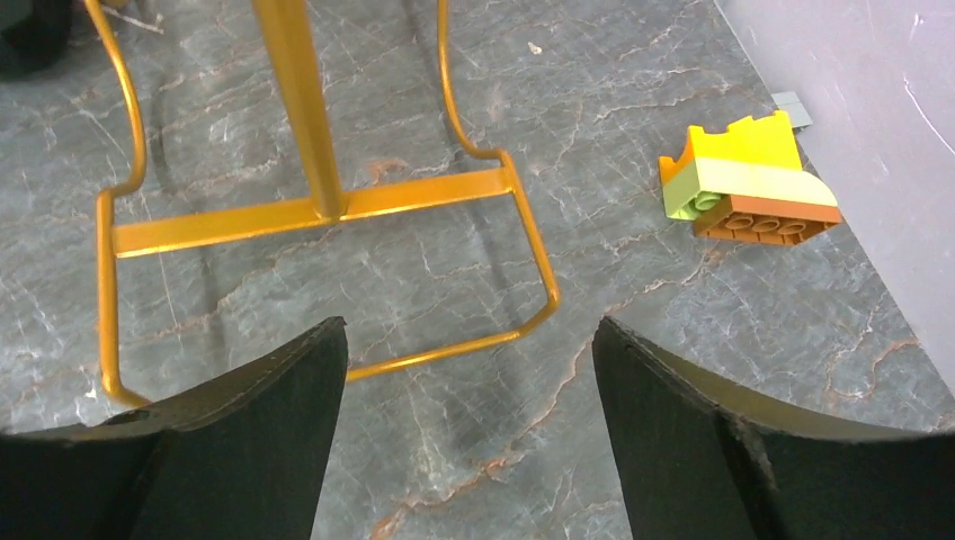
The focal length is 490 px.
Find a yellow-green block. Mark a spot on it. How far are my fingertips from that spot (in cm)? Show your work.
Where the fingertips would meet: at (469, 326), depth ≈ 15.0 cm
Yellow-green block: at (711, 179), depth ≈ 24.0 cm
Forward = object depth − fingertip depth = 24.0 − 15.0 = 9.0 cm
Right of the fingertips ≈ 11.9 cm
Down from the fingertips ≈ -6.3 cm
Straight-line distance = √(forward² + right² + down²) = √(9.0² + 11.9² + (-6.3)²) = 16.2 cm
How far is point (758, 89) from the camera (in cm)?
31.6
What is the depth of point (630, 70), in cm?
30.0
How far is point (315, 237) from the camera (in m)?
0.225
